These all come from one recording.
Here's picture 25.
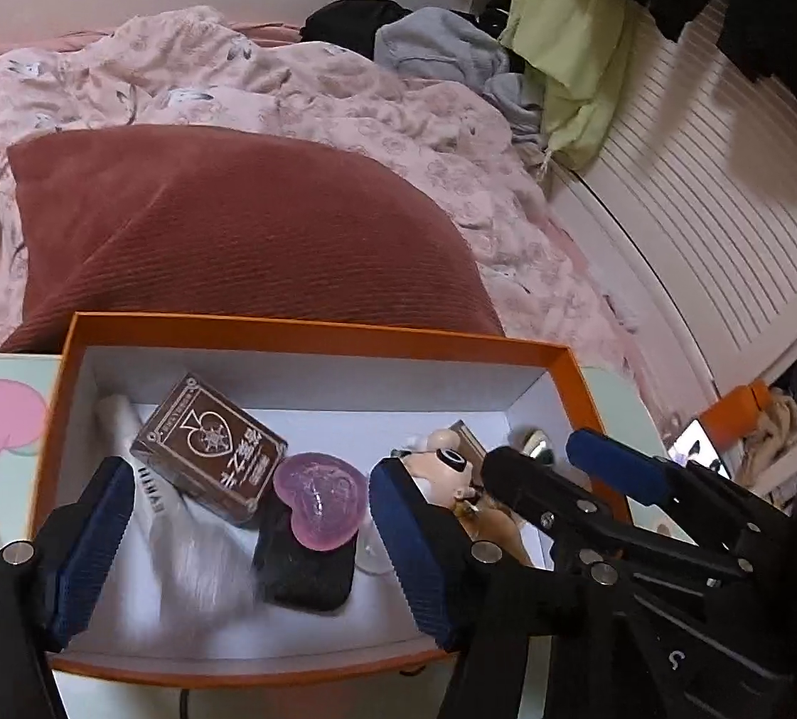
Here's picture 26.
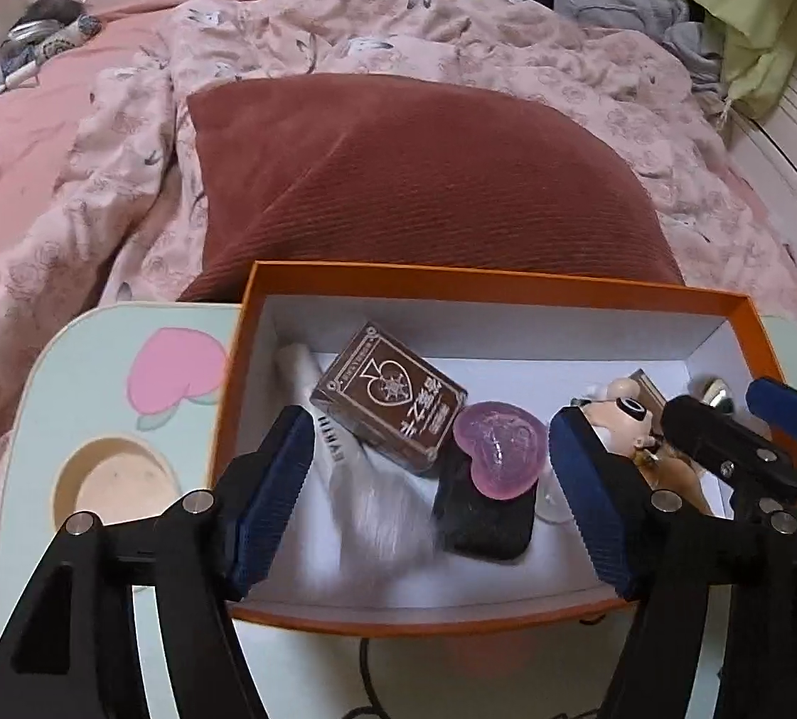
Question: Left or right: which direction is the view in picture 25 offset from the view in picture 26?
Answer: right

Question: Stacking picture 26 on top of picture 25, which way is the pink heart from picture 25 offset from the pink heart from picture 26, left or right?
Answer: left

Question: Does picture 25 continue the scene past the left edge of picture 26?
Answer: no

